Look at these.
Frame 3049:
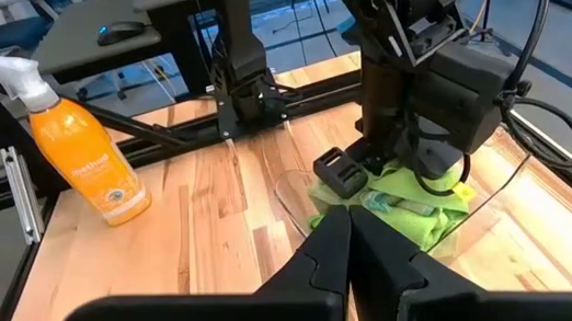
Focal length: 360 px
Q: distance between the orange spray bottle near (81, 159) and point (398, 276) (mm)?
510 mm.
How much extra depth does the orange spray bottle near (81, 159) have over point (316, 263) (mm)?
417 mm.
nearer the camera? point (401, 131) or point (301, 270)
Point (301, 270).
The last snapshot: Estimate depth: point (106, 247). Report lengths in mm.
535 mm.
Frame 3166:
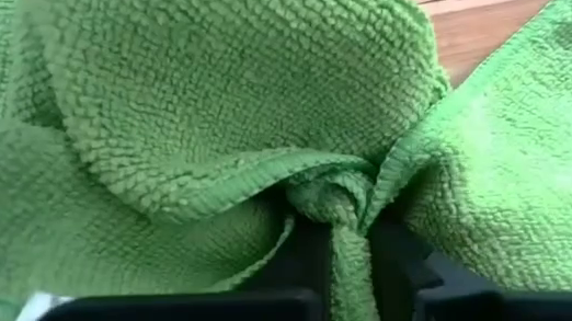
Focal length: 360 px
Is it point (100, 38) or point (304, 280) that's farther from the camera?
Point (100, 38).
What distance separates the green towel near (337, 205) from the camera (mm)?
96 mm.
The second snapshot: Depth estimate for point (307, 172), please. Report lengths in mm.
98 mm.
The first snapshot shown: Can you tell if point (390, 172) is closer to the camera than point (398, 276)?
No.
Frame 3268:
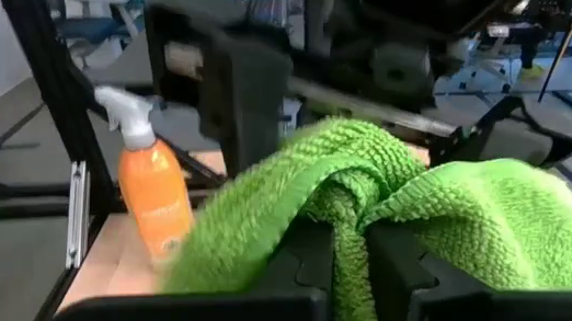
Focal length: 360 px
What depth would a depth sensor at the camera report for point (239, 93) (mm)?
123 mm.
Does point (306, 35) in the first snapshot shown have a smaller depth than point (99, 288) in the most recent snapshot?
No.
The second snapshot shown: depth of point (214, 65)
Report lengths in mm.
96 mm.
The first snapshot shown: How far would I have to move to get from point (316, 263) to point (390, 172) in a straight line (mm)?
305 mm.
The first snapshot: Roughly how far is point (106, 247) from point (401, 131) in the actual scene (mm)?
446 mm.
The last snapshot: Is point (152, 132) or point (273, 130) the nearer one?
Point (273, 130).
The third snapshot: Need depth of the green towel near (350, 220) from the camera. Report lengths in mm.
89 mm.
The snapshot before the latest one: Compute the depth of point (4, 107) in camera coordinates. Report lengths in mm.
102 mm.
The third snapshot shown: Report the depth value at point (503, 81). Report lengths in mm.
3078 mm.
